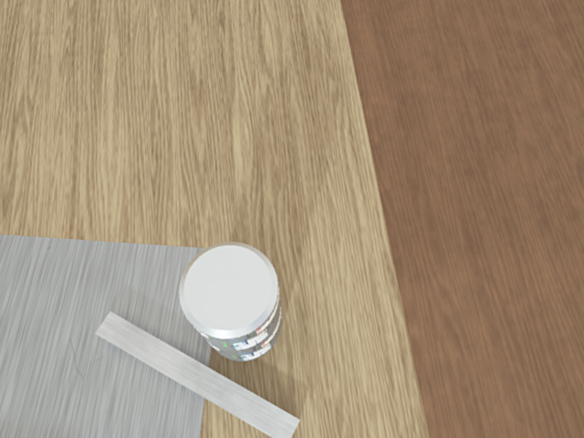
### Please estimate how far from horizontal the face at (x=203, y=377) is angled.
0 degrees

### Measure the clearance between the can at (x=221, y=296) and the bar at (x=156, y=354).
1.4 centimeters

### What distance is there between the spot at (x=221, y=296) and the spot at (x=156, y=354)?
12.8 centimeters

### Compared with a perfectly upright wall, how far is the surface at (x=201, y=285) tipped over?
90 degrees

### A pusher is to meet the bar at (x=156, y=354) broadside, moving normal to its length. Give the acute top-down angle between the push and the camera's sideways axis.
62 degrees

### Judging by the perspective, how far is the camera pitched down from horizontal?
67 degrees

